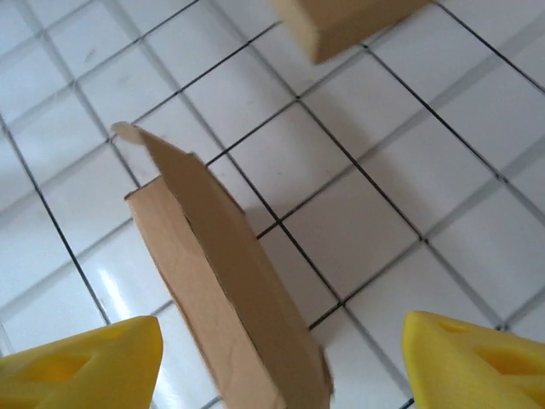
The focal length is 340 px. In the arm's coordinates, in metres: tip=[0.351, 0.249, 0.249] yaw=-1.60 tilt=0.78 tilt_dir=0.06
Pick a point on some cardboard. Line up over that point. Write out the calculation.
Cardboard: pixel (266, 362)
Going straight down, the gripper lands at: (300, 321)
Offset right in the picture: about -0.014 m
Offset up in the picture: about -0.016 m
Picture right, in the arm's axes = (cos(yaw), sin(yaw)) = (cos(-1.60), sin(-1.60)) = (-0.029, -1.000)
Picture up, in the arm's axes = (-sin(yaw), cos(yaw)) = (1.000, -0.029)
Move = offset right * picture right + offset up * picture up = -0.014 * (-0.029, -1.000) + (-0.016) * (1.000, -0.029) = (-0.016, 0.014) m
Goal = tip + move = (0.351, 0.249) + (-0.016, 0.014) = (0.335, 0.263) m
Distance to move = sqrt((-0.016)^2 + 0.014^2) = 0.021 m
Lined up before the move (within 0.02 m)? 0.021 >= 0.02, so no
